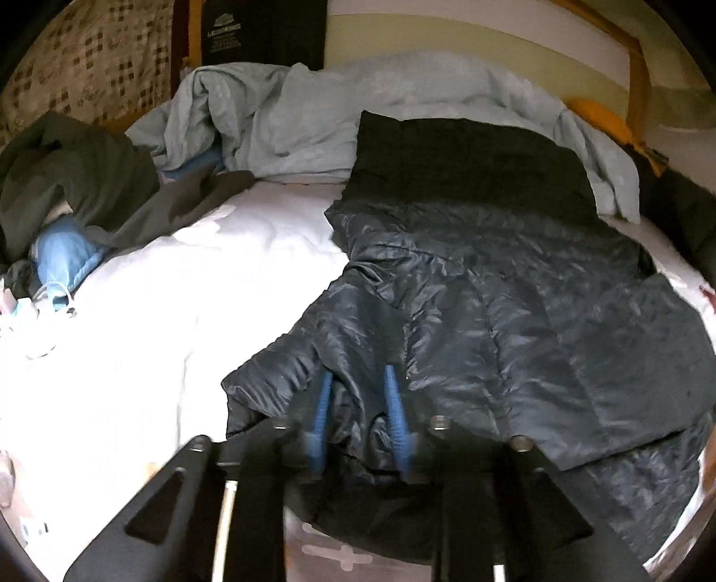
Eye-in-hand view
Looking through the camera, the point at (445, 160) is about 17.2 in away.
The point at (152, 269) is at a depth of 10.6 in.
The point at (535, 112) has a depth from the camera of 19.5 in.
